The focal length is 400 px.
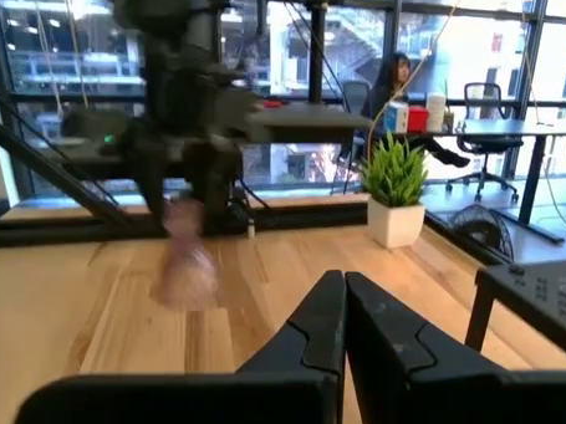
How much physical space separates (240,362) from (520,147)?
12.966 feet

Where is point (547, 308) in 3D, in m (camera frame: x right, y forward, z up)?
(0.139, 0.200, -0.051)

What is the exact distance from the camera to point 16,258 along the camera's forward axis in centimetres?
58.8

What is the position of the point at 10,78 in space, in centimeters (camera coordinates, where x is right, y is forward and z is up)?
(-215.8, 333.7, 105.7)

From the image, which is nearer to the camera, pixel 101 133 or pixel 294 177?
pixel 101 133

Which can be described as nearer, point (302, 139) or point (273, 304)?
point (273, 304)

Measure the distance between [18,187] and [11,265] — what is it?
3.414 meters

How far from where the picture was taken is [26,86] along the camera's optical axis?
337.7cm

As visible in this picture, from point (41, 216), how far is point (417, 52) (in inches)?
140.33

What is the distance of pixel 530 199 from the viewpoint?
3.134m

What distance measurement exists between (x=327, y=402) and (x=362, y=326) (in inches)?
1.86

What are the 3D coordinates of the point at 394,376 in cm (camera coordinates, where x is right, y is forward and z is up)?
(1.8, 6.2, -2.6)

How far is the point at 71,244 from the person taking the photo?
0.635 metres

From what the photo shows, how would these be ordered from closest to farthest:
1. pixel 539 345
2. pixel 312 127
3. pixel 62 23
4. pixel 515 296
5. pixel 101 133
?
pixel 515 296 → pixel 101 133 → pixel 539 345 → pixel 312 127 → pixel 62 23

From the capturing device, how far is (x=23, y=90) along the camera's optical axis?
336.8cm

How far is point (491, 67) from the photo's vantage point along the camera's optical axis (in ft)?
12.107

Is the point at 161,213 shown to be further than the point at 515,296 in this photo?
Yes

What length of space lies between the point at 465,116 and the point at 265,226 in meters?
3.655

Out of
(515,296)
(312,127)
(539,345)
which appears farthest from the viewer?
(312,127)

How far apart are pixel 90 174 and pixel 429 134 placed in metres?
2.016

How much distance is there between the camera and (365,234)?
67.4 cm

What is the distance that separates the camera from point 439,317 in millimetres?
437

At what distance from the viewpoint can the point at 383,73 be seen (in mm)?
3091
